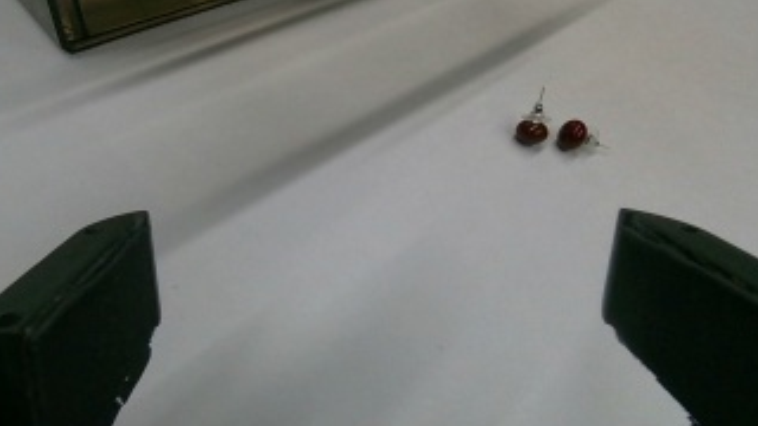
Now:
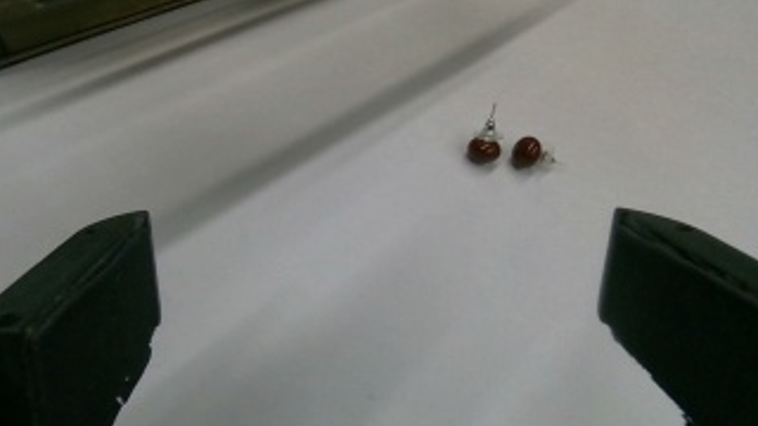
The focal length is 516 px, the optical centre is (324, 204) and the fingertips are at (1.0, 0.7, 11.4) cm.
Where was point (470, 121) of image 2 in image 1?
[518, 105]
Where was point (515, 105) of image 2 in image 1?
[560, 92]
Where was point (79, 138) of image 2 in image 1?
[153, 114]
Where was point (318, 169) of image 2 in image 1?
[374, 147]
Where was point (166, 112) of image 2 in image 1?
[232, 93]
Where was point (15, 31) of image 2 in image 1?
[96, 17]
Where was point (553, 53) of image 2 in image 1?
[592, 46]
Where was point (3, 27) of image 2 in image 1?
[86, 13]
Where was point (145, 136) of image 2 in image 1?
[212, 114]
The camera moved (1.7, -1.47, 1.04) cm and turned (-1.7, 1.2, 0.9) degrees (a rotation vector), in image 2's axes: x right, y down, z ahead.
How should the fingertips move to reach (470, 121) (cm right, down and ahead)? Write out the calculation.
In image 1: (518, 105)
Lens distortion: small
With the camera's turn undone = (518, 105) rotated by (1.7, -1.2, -0.9) degrees = (505, 87)
Parallax in x = 505 - 470 = 35 px
Pixels from centre = 505 - 324 = 181 px
Depth = (focal length × move right - pixels from centre × move ahead) / parallax = (516 × 1.7 - 181 × 1.04) / 35 = (877.2 - 188.24) / 35 = 688.96 / 35 = 19.7 cm
Right of the camera = (x - centre x) × depth / focal length = (470 - 324) × 19.7 / 516 = 5.6 cm
Down from the camera = (y - centre y) × depth / focal length = (121 - 204) × 19.7 / 516 = -3.2 cm
From the fingertips = (right, down, depth) - fingertips = (5.6, -3.2, 19.7) - (1.0, 0.7, 11.4) = (4.6, -3.9, 8.3) cm
Between the fingers? no
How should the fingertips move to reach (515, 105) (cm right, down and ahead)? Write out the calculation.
In image 1: (560, 92)
Lens distortion: small
With the camera's turn undone = (560, 92) rotated by (1.7, -1.2, -0.9) degrees = (547, 73)
Parallax in x = 547 - 515 = 32 px
Pixels from centre = 547 - 324 = 223 px
Depth = (focal length × move right - pixels from centre × move ahead) / parallax = (516 × 1.7 - 223 × 1.04) / 32 = (877.2 - 231.92) / 32 = 645.28 / 32 = 20.2 cm
Right of the camera = (x - centre x) × depth / focal length = (515 - 324) × 20.2 / 516 = 7.5 cm
Down from the camera = (y - centre y) × depth / focal length = (105 - 204) × 20.2 / 516 = -3.9 cm
From the fingertips = (right, down, depth) - fingertips = (7.5, -3.9, 20.2) - (1.0, 0.7, 11.4) = (6.5, -4.6, 8.8) cm
Between the fingers? no
